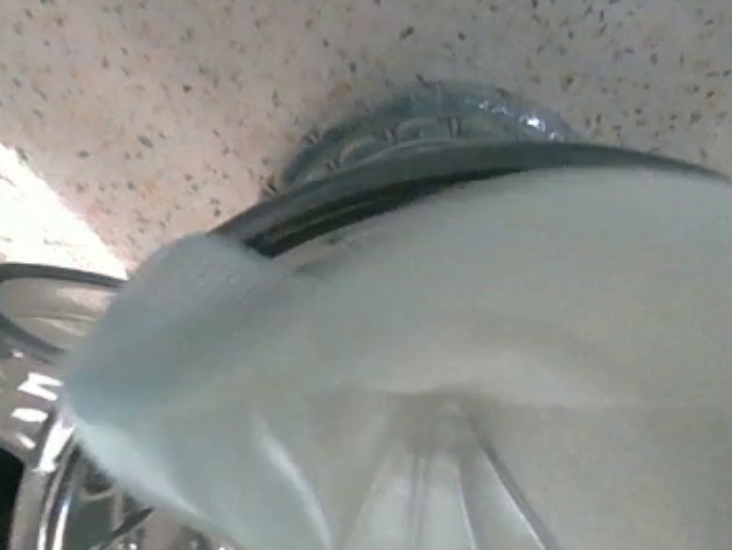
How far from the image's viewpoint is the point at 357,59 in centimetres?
23.8

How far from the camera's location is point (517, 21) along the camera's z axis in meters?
0.235

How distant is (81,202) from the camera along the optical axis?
0.816 ft

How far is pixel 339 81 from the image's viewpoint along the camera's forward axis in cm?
23.9

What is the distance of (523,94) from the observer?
0.239 metres

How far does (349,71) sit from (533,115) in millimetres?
54

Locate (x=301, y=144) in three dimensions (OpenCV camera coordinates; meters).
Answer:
(-0.019, -0.038, 0.244)

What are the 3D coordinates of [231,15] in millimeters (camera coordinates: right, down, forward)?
(-38, -73, 236)

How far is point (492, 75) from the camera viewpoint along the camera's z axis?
0.238 metres

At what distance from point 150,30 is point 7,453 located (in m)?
0.148

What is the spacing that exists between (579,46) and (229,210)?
0.365 feet

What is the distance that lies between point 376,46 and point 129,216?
89mm

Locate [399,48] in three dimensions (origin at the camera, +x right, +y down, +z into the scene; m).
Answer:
(0.009, -0.063, 0.237)

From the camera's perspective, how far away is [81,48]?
0.239 metres

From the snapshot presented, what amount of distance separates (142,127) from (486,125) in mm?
101

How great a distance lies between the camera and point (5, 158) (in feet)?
0.809

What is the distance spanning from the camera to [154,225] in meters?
0.250
